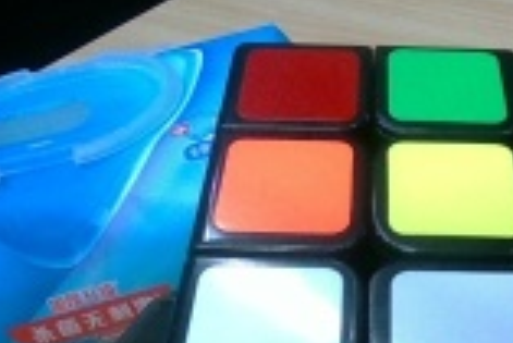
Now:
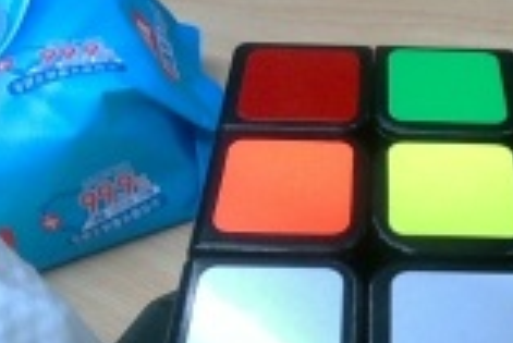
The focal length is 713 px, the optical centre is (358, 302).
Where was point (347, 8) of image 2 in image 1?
hidden
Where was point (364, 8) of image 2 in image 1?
hidden
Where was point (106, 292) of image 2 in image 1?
out of view
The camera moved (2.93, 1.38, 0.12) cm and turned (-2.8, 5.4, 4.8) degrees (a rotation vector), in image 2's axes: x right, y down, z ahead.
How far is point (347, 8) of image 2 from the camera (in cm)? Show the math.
Match in image 1: hidden, so can't triangulate
Depth by eye ≈ 37.6 cm
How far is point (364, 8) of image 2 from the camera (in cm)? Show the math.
Match in image 1: hidden, so can't triangulate
Depth by eye ≈ 37.3 cm
